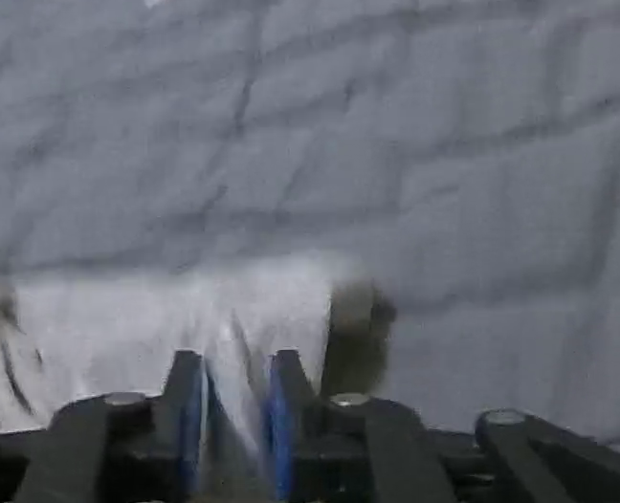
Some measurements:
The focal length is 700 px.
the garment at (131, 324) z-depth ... 20.3 cm
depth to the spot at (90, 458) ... 7.9 cm
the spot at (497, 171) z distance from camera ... 23.9 cm
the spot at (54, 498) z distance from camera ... 6.9 cm
